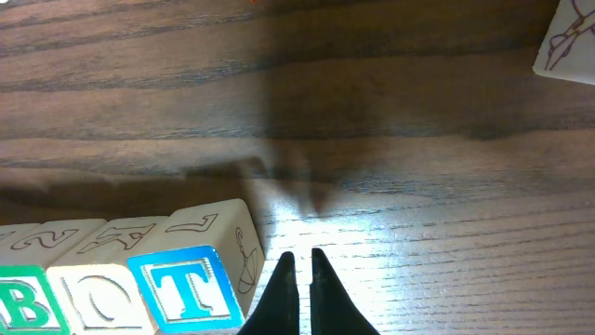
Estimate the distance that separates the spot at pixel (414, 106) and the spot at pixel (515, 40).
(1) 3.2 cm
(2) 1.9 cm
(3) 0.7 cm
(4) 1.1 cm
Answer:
1
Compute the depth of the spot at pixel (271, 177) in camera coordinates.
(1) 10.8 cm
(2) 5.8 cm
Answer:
1
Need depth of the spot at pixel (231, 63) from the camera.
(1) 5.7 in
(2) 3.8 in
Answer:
2
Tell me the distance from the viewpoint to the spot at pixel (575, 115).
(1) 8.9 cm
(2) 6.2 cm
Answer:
1
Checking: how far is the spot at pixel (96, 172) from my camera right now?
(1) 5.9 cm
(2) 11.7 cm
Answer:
2
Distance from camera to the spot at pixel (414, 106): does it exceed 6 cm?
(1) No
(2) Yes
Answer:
2
